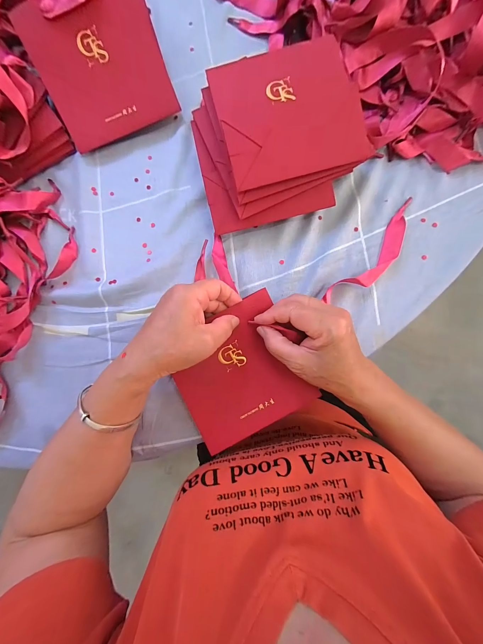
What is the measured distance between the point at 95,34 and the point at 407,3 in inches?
14.13

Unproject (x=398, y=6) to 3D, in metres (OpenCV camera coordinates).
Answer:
(0.173, -0.348, 0.271)

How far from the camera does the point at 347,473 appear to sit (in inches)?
8.96

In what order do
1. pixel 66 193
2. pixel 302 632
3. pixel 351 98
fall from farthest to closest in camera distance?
pixel 66 193, pixel 351 98, pixel 302 632

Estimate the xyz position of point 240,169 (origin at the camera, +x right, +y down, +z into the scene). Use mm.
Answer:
(-1, -156, 250)

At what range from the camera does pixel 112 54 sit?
0.964 feet

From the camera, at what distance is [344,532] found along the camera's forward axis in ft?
0.629

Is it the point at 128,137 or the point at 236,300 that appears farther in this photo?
the point at 128,137

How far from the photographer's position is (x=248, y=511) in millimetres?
215

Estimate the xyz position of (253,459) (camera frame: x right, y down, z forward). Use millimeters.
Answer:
(13, 144, 257)

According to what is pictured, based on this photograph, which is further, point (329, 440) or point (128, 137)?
point (128, 137)

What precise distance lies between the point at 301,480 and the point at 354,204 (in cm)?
30.9

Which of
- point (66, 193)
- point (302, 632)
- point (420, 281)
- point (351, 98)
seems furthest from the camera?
point (66, 193)

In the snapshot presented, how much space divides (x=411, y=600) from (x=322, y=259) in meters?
0.283

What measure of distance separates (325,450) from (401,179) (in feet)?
1.086

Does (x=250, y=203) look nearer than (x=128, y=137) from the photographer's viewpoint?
Yes

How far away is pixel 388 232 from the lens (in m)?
0.292

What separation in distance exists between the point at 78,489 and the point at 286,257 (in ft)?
1.014

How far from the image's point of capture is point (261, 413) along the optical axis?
10.83 inches

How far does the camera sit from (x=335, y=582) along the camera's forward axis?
16.7 cm

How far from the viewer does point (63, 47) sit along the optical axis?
283mm

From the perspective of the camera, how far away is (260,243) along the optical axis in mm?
302

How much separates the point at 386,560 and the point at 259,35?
0.579 metres
